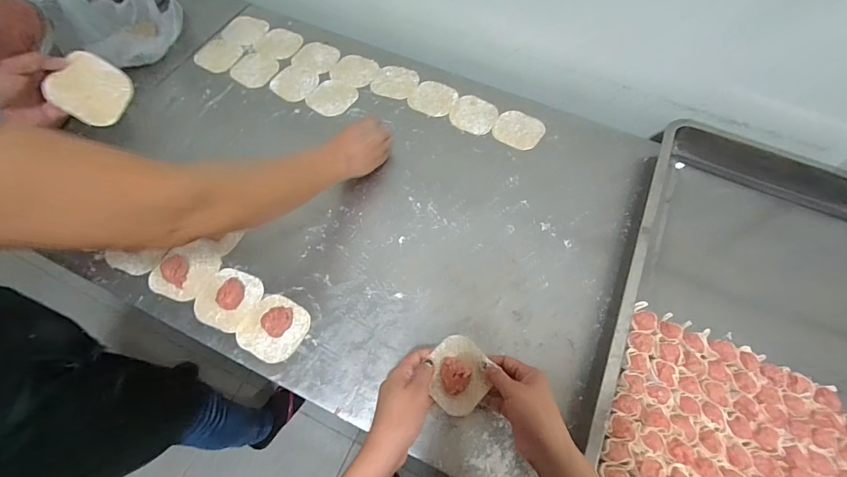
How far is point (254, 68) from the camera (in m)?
0.730
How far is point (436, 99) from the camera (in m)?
0.708
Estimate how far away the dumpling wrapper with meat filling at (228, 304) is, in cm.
51.8
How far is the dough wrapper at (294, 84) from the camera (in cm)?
72.0
